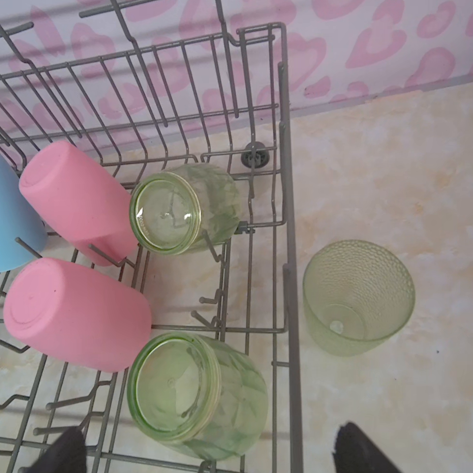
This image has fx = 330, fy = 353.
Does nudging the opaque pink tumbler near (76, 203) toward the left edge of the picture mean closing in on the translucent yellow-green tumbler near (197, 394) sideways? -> no
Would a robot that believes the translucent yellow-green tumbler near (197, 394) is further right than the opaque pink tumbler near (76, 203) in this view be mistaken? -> no
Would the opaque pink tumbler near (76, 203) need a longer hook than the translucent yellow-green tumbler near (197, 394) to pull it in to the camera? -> yes
